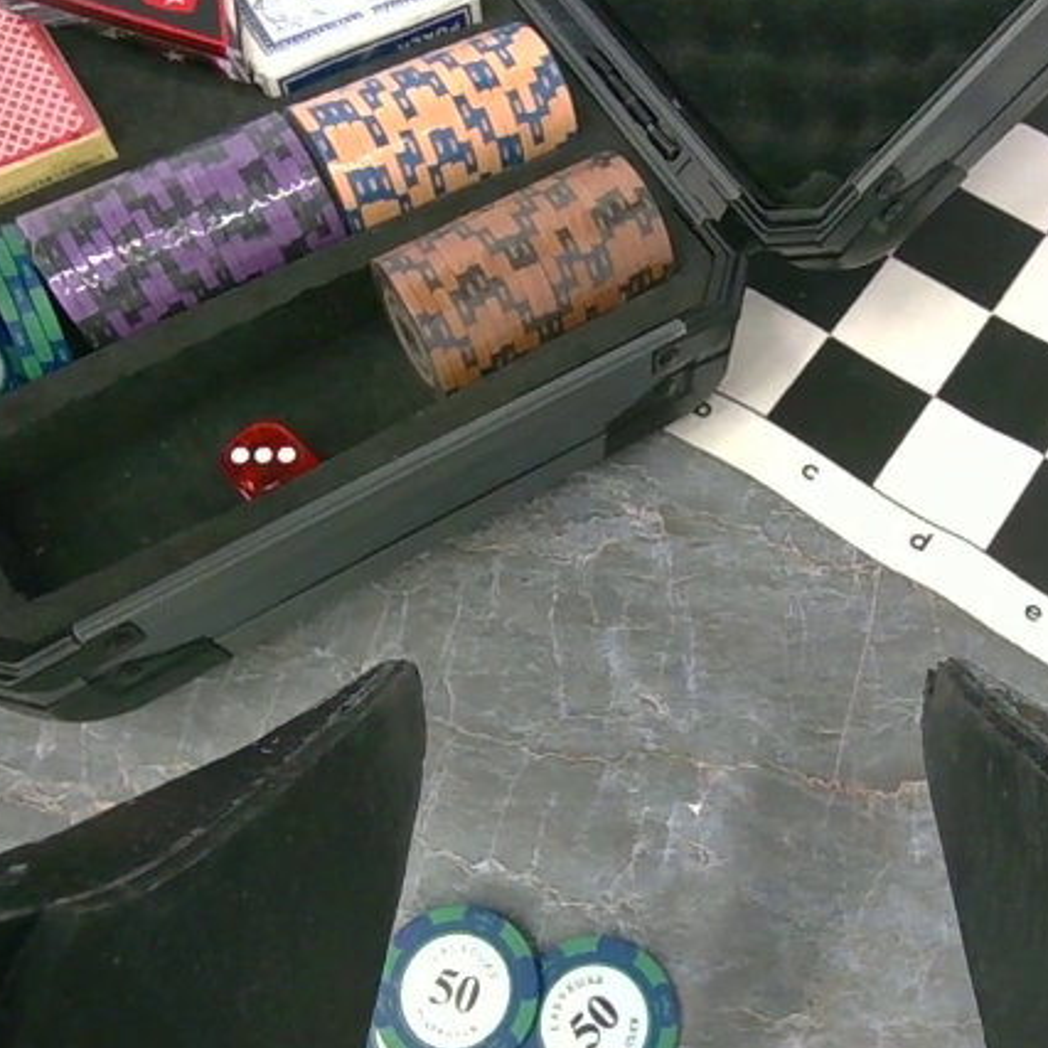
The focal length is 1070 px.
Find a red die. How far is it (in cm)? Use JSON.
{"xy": [264, 456], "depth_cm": 25.2}
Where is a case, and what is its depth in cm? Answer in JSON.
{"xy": [800, 94], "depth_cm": 29.2}
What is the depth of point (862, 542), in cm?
30.4
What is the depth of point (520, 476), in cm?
28.0
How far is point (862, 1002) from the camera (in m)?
0.262
